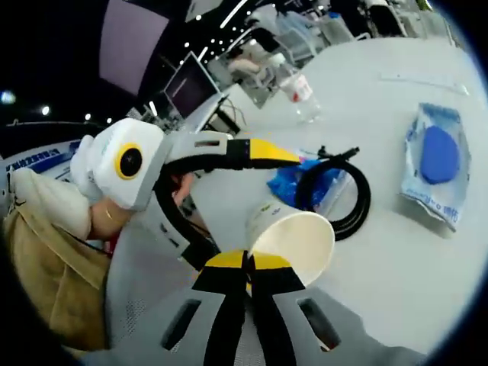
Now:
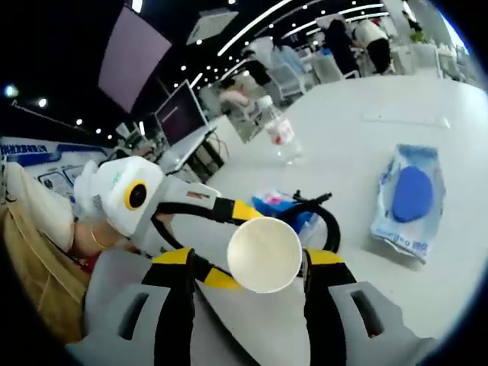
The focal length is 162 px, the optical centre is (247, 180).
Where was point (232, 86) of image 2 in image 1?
[240, 55]
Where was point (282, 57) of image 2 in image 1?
[288, 23]
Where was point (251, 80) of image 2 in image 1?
[259, 48]
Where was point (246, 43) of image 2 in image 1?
[248, 12]
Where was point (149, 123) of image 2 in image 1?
[160, 102]
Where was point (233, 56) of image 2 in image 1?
[237, 26]
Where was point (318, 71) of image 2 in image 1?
[327, 34]
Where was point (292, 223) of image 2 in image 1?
[319, 181]
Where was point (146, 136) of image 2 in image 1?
[158, 116]
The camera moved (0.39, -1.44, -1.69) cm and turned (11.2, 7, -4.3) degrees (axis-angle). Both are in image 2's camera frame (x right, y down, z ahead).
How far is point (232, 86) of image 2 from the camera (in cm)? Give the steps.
Same point in image 1: (240, 55)
Lens distortion: too large to triangulate
Estimated depth ≈ 228.5 cm
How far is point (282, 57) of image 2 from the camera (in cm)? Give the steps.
Same point in image 1: (288, 23)
Lens distortion: too large to triangulate
Estimated depth ≈ 215.9 cm
